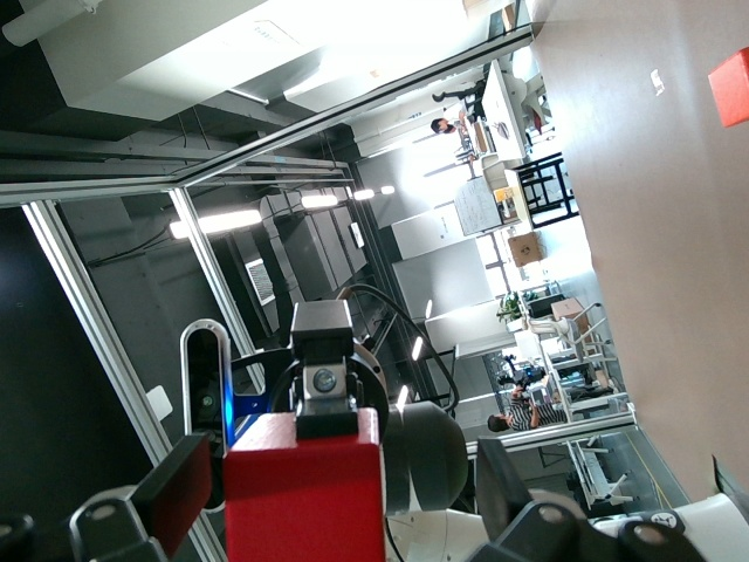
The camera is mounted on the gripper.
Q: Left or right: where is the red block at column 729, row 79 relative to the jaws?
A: right
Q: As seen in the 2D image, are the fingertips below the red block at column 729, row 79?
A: yes
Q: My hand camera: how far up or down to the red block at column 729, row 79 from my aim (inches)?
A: 7.8 in up
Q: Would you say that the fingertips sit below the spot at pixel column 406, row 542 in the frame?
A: no
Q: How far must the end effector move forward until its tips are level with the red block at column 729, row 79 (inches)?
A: 8.5 in
